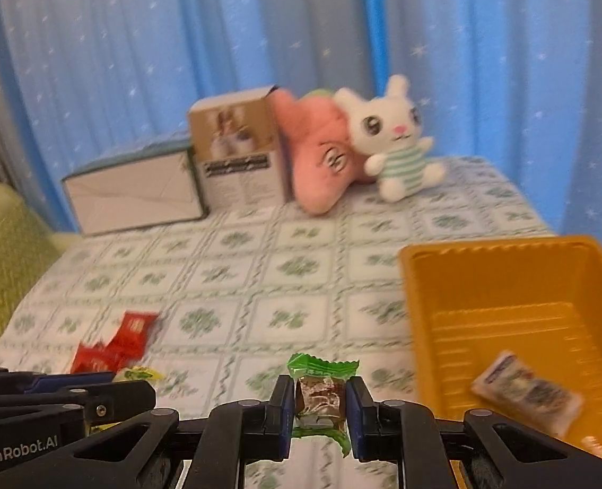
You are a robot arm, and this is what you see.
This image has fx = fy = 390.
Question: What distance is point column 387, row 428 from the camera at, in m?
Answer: 0.090

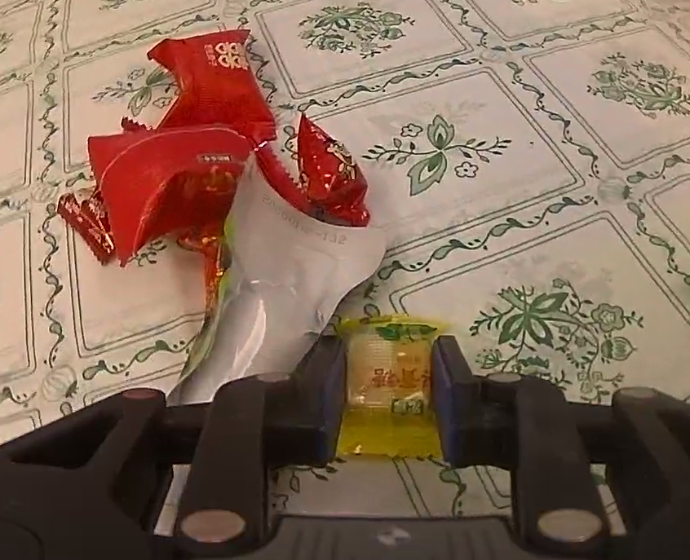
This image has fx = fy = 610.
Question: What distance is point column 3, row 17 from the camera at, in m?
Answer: 0.306

